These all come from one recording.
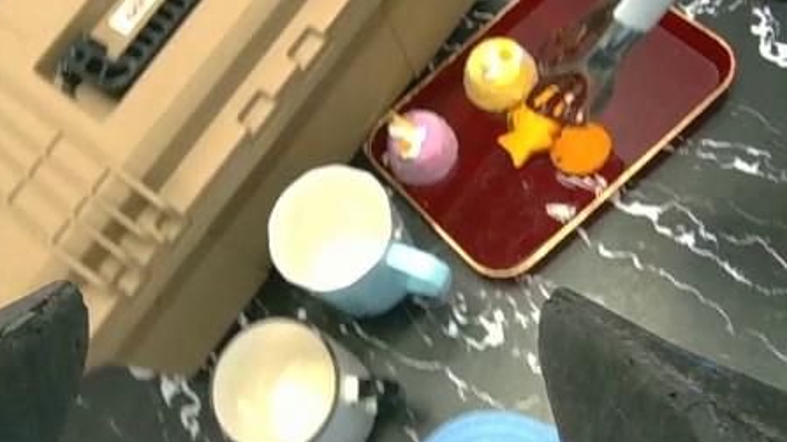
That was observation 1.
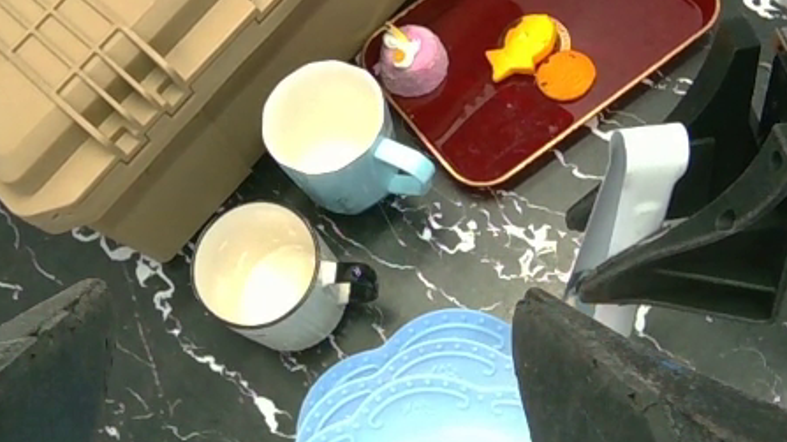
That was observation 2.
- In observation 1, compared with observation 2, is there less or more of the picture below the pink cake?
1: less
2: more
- 1: less
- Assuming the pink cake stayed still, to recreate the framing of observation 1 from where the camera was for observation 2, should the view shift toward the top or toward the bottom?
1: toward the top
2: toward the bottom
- 1: toward the top
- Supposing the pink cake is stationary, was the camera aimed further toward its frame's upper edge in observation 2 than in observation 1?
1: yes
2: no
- 2: no
